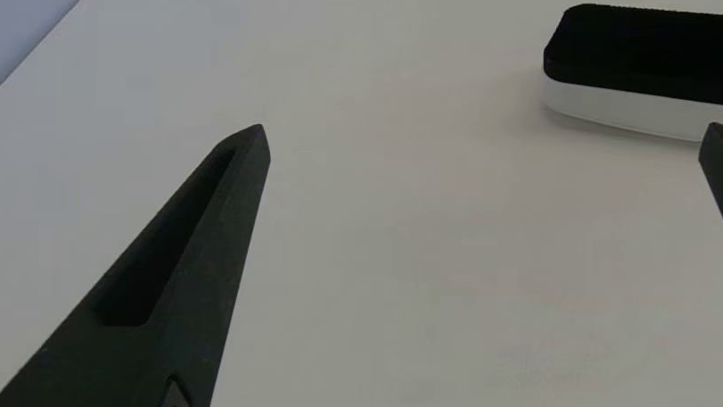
Can you tell how far the spot at pixel x=332, y=21 is from the camera? In millimeters, please. Roughly is fine.
About 394 millimeters
I'd like the distance from the camera to the spot at pixel x=35, y=43. In millimeters, please. Roughly is fine.
About 490 millimeters
In this image, which is closer: the spot at pixel x=36, y=264 or the spot at pixel x=513, y=317?
The spot at pixel x=513, y=317
Of the spot at pixel x=114, y=9 and the spot at pixel x=285, y=242, which is a longer way from the camera?
The spot at pixel x=114, y=9
If I'm looking through this camera, how far away is the spot at pixel x=186, y=278? In millimeters, please. Roughly is fine.
About 85 millimeters
Checking: how far is the spot at pixel x=35, y=43 from the spot at pixel x=36, y=264? In millimeters, please. Roughly is fine.
About 272 millimeters
